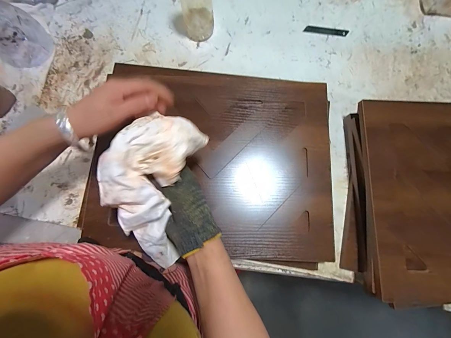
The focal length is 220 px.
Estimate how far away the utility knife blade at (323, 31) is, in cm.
50.4
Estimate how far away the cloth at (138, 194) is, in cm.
30.9
